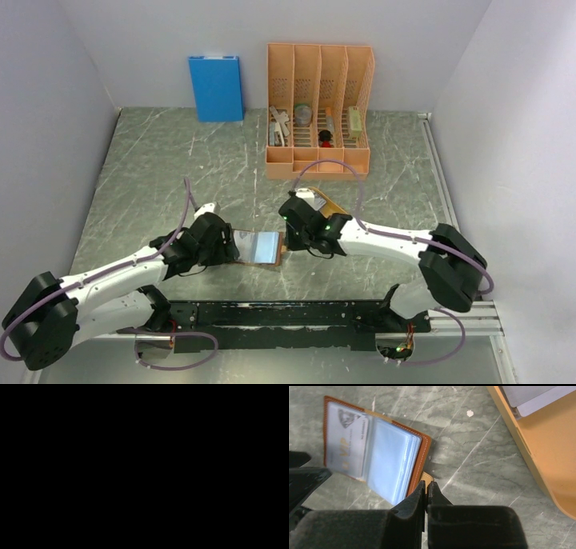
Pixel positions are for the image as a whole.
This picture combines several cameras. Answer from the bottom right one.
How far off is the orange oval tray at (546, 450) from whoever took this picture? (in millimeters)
Around 145 mm.
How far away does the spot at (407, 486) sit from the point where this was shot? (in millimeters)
I'd say 177 mm.
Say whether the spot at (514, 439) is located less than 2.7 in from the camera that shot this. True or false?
False
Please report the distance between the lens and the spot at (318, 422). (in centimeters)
Around 21.1 cm.
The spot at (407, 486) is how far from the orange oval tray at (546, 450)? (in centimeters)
I'd say 15.4 cm.
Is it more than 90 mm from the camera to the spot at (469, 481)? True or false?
True
